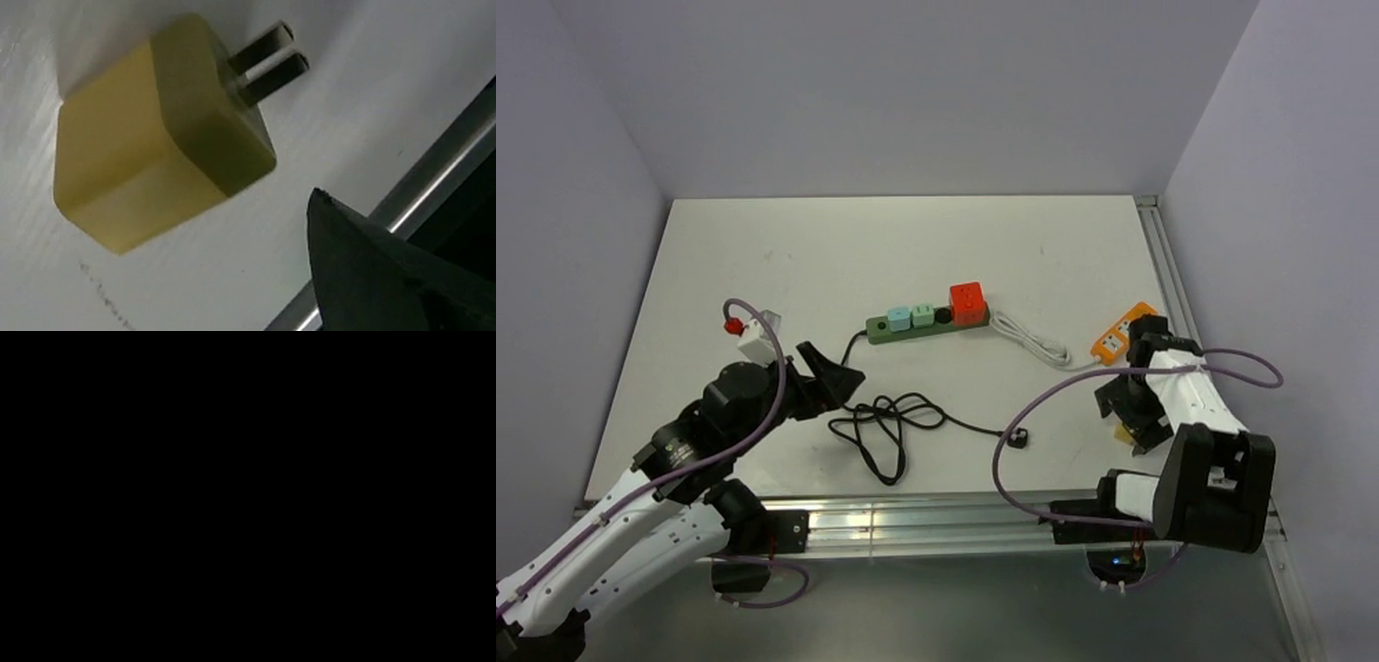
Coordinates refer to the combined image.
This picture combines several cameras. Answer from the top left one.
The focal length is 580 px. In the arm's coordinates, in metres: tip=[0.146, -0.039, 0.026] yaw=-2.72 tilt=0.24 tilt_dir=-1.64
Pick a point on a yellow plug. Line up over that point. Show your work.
Yellow plug: at (162, 131)
Where the gripper would land: (145, 207)
Offset right in the image ~ 0.002 m
Offset up in the image ~ 0.036 m
Image right, in the arm's axes = (cos(yaw), sin(yaw)) = (cos(-2.72), sin(-2.72)) = (-0.912, -0.409)
Image up, in the arm's axes = (-sin(yaw), cos(yaw)) = (0.409, -0.912)
Move = offset right * image right + offset up * image up = 0.002 * (-0.912, -0.409) + 0.036 * (0.409, -0.912) = (0.013, -0.034) m
New position = tip + move = (0.146, -0.039) + (0.013, -0.034) = (0.159, -0.073) m
Distance to move = sqrt(0.013**2 + (-0.034)**2) = 0.036 m
Lined up already (within 0.02 m)? 0.036 >= 0.02, so no
